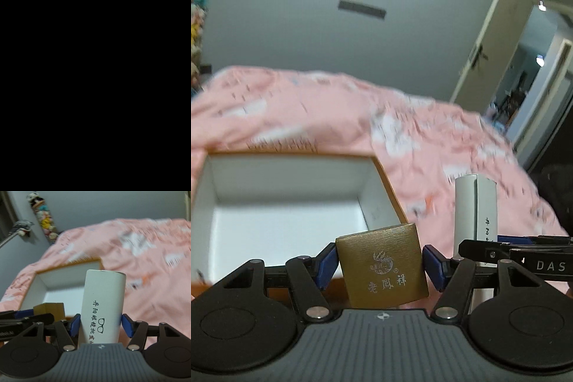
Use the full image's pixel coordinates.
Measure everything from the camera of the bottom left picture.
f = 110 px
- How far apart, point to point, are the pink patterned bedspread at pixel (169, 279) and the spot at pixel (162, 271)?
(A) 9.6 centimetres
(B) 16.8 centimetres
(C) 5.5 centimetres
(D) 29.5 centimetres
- (B) 16.8 centimetres
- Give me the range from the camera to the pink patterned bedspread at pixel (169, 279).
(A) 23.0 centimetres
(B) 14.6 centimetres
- (A) 23.0 centimetres
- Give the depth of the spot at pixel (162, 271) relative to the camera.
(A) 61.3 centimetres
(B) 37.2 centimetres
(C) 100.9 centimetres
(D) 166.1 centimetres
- (B) 37.2 centimetres
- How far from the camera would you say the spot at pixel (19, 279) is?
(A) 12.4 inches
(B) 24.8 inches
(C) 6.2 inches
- (B) 24.8 inches
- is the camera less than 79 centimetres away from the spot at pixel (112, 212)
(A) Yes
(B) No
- (B) No
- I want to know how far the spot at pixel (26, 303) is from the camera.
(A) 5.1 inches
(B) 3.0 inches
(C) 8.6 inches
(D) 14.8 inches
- (D) 14.8 inches
